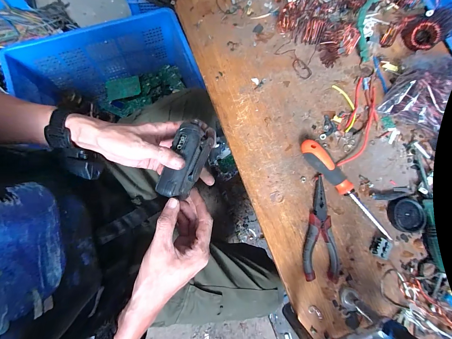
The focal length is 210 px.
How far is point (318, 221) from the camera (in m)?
0.323
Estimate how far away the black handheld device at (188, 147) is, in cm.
27.7
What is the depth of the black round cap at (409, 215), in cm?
33.8
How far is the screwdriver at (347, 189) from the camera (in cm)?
33.7
